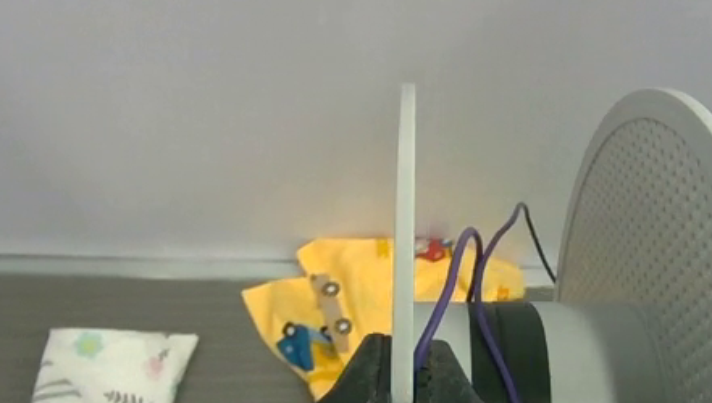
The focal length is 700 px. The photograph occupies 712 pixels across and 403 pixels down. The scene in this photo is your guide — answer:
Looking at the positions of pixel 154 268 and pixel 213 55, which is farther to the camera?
pixel 154 268

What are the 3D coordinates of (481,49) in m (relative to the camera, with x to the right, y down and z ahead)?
(0.103, -0.121, 0.569)

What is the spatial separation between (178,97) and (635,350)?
50.5 centimetres

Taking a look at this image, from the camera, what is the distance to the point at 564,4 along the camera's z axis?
1.769ft

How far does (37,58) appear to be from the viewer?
0.581m

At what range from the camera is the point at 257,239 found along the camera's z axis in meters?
0.748

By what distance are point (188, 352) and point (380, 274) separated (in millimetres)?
203

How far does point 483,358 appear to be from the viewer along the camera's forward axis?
17.5 cm

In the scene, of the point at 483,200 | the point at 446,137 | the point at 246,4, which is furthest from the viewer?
the point at 483,200

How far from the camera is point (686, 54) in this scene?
57.0 centimetres

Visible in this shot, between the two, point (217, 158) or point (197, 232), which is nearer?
point (217, 158)

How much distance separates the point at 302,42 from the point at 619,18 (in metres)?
0.249

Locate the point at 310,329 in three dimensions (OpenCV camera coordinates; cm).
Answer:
(-4.3, 12.6, 68.1)

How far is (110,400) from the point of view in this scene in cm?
62.3

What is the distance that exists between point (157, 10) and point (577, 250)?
41.9 cm

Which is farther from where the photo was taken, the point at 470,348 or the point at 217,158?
the point at 217,158

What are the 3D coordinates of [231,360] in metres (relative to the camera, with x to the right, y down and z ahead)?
(-0.119, 0.154, 0.673)

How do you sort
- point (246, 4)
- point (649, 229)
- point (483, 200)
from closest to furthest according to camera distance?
1. point (649, 229)
2. point (246, 4)
3. point (483, 200)

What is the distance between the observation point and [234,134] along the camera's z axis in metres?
0.639

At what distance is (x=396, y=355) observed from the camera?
0.111 meters

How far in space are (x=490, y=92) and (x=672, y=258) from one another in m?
0.459

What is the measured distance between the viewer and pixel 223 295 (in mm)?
725

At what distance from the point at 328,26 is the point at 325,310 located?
288 mm
